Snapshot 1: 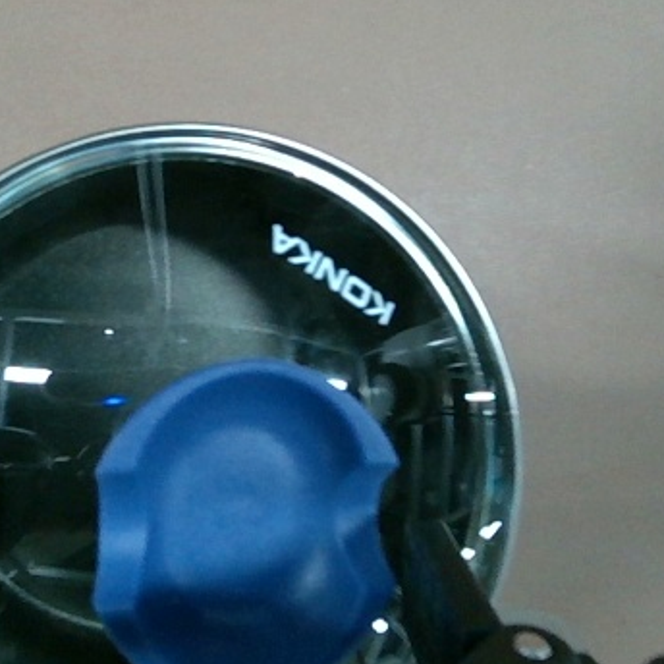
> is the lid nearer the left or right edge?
left
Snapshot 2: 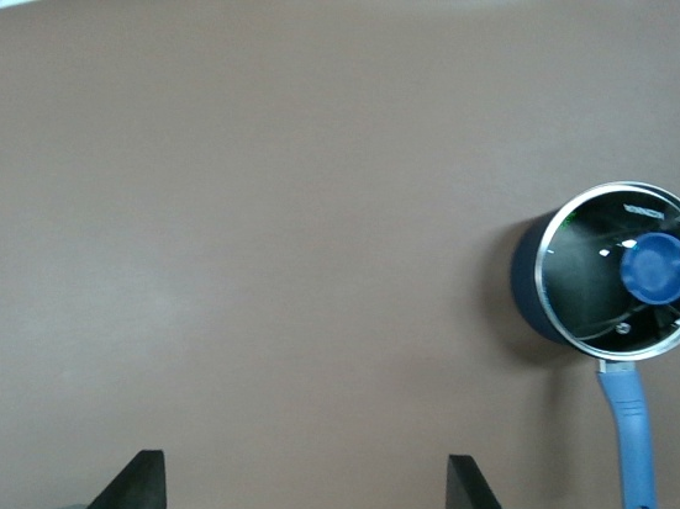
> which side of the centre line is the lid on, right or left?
right
